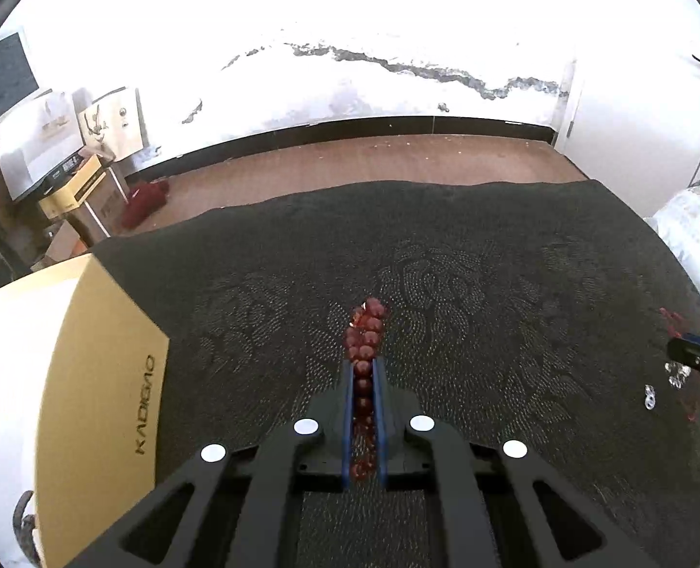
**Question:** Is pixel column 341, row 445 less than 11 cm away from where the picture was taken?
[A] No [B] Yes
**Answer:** B

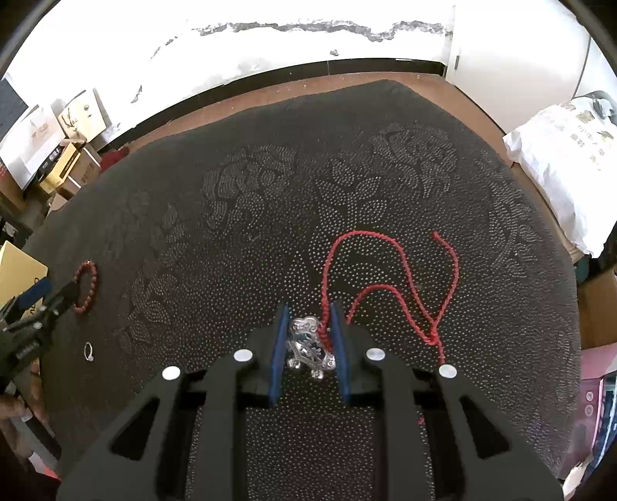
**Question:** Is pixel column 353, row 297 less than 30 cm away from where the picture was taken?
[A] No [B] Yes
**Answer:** B

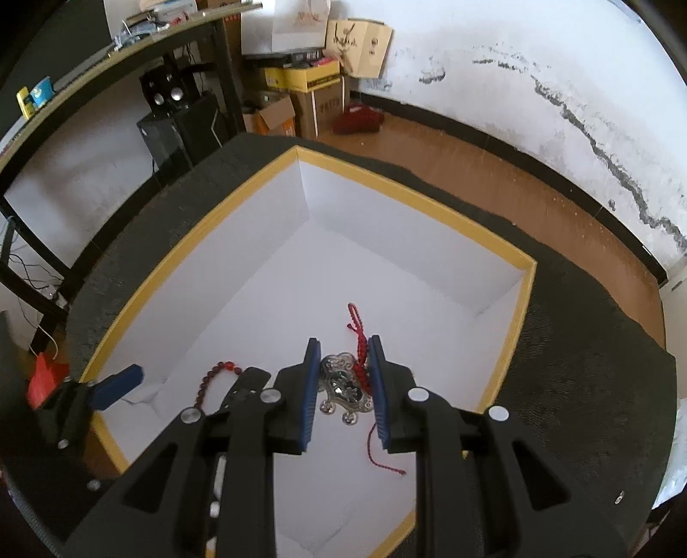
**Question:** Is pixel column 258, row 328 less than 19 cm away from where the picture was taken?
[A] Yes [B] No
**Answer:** B

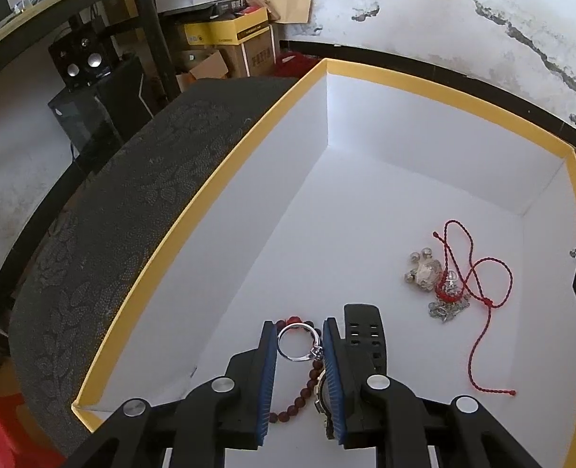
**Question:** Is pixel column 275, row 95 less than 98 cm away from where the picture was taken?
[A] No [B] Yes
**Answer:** B

